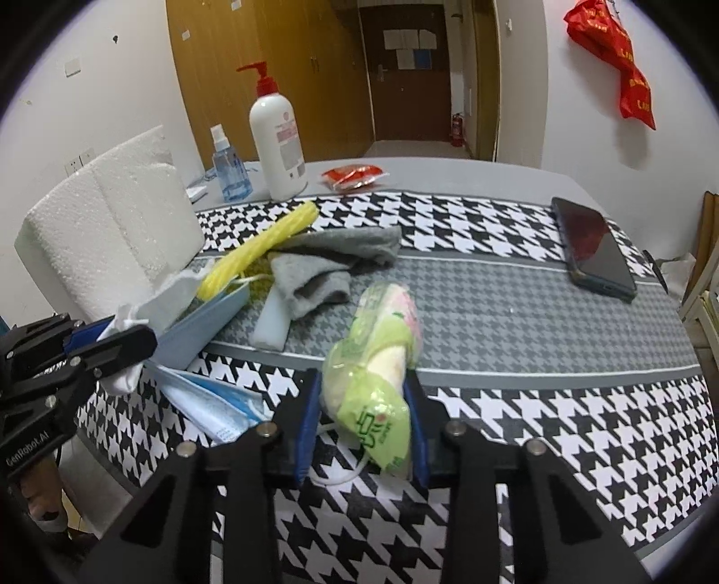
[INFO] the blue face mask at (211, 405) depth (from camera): 12.3 cm
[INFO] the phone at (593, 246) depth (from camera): 19.2 cm
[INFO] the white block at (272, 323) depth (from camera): 17.7 cm
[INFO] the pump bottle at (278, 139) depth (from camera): 28.1 cm
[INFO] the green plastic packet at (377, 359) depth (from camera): 10.2 cm
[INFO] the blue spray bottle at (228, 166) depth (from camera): 34.3 cm
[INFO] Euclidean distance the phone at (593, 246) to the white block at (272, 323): 29.5 cm
